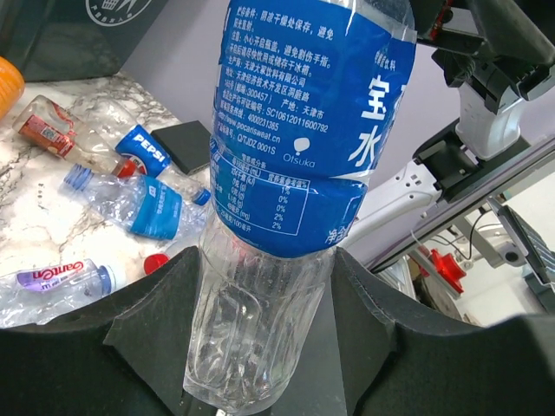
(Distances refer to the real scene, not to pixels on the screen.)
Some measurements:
distance the spot at [543, 91] to the spot at [171, 326]: 31.2 cm
camera depth of the spot at [331, 236]: 11.3 cm
the spot at [171, 326] depth estimate: 10.4 cm
nearest pick (the spot at [144, 205], the spot at [543, 91]): the spot at [543, 91]
the spot at [299, 190] depth (from camera): 10.0 cm
nearest to cam (the spot at [358, 136]|the spot at [427, 113]): the spot at [358, 136]
